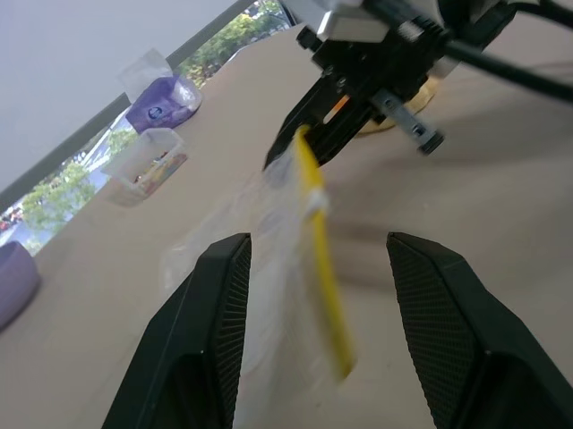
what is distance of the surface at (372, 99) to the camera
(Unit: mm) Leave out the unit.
185
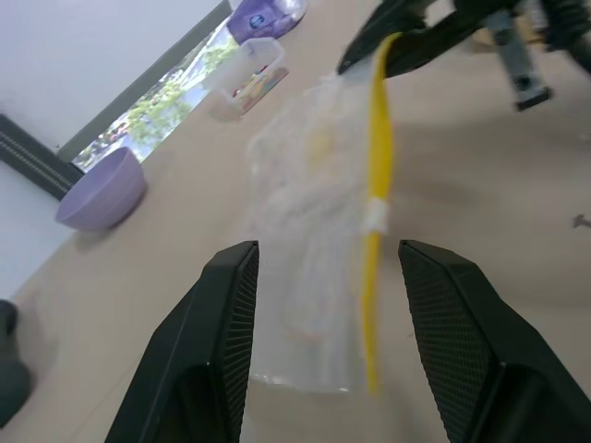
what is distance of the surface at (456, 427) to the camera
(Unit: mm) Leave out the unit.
69
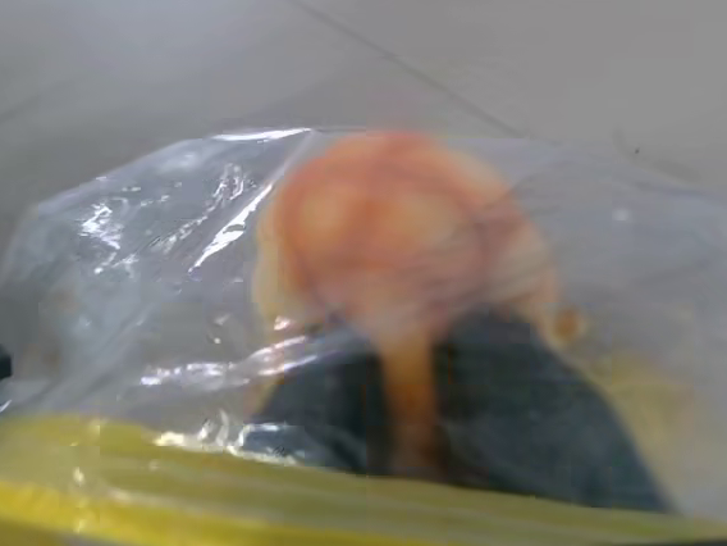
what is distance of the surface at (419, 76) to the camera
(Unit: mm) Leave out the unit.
218
